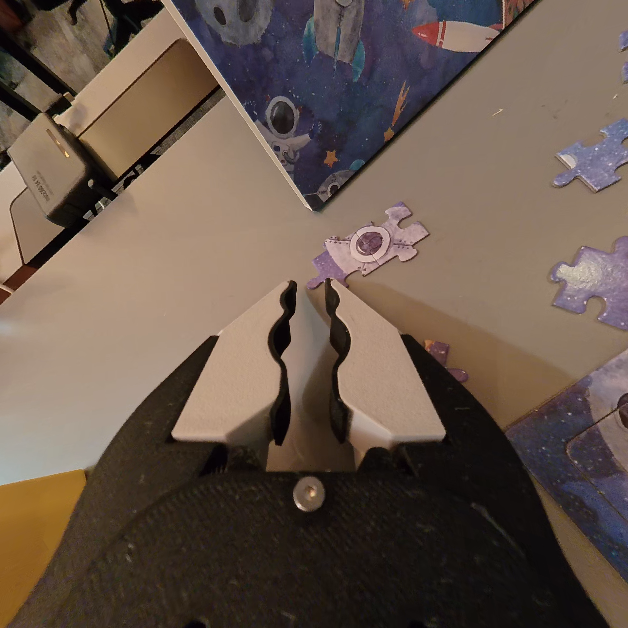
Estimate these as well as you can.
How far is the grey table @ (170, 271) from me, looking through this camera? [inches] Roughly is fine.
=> 8in
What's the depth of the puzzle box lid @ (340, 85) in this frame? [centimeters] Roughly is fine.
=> 13cm
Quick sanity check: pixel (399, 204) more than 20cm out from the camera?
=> no
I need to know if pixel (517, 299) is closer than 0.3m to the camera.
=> yes
